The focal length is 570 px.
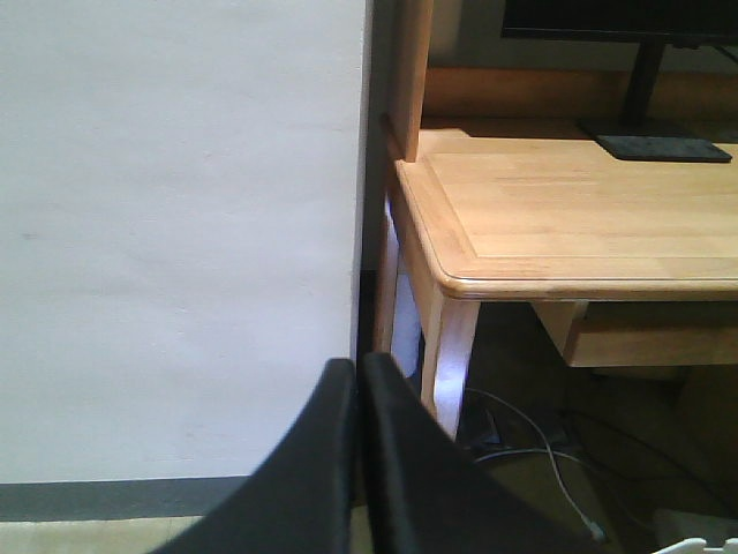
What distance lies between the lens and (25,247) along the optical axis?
797mm

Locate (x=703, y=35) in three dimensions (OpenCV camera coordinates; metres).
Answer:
(0.476, -0.300, 0.790)

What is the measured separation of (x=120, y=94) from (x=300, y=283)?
0.353m

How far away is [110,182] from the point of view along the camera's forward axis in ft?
2.485

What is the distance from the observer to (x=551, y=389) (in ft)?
4.885

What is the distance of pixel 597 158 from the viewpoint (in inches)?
32.30

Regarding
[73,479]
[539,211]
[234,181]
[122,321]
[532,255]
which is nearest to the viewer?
[532,255]

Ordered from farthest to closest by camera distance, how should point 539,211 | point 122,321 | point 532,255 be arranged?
1. point 122,321
2. point 539,211
3. point 532,255

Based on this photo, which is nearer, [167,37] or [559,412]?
[167,37]

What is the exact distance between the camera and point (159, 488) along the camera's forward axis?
42.30 inches

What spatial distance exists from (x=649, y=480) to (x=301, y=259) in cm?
96.7

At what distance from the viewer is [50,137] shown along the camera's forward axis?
72.1cm

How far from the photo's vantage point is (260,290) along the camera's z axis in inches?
33.98

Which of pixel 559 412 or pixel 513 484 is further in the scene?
pixel 559 412

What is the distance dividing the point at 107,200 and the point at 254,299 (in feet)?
0.816

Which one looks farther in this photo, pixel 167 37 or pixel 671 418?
pixel 671 418

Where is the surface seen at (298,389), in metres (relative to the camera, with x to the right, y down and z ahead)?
(-0.101, 0.233, 0.975)

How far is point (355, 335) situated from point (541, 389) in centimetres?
76.2

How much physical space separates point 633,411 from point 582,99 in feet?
2.806

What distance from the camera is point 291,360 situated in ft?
3.084

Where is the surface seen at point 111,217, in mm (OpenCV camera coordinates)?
(-335, -48, 783)

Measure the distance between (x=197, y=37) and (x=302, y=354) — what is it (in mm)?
505

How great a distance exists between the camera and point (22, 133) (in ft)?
2.349
